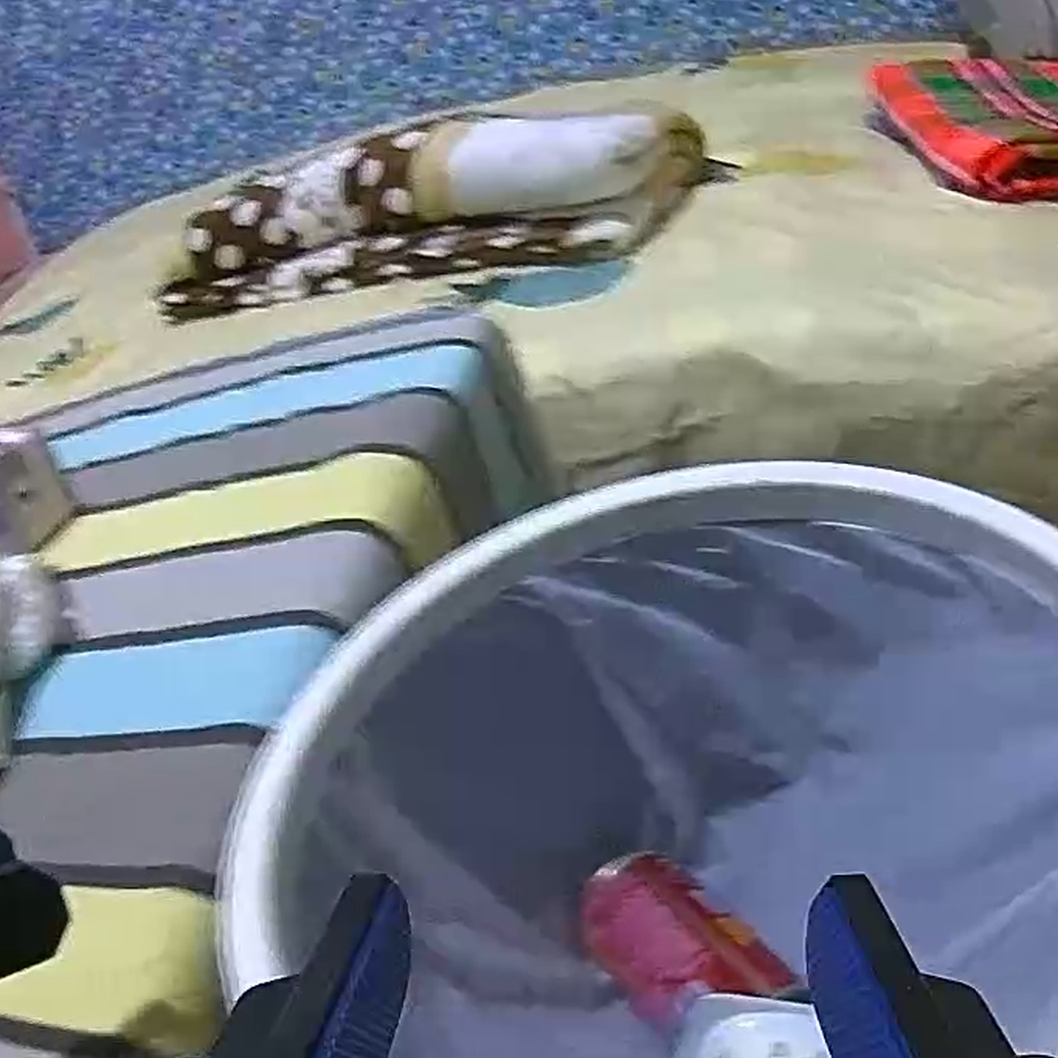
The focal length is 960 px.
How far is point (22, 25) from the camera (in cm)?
115.2
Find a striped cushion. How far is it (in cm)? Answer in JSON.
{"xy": [252, 551], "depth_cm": 34.5}
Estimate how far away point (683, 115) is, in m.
0.76
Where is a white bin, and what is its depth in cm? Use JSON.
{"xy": [779, 492], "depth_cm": 29.4}
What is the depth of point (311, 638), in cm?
30.0
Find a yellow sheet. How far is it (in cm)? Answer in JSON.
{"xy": [934, 334], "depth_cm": 52.8}
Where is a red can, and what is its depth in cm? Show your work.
Pixel: (670, 939)
Endpoints: (623, 995), (719, 909)
Size in pixels = sqrt((719 - 623)^2 + (995 - 909)^2) = 129 px
Actual size ≈ 4.6 cm
Depth = focal length * actual size / size in pixels = 960 * 4.6 / 129 = 34.2 cm
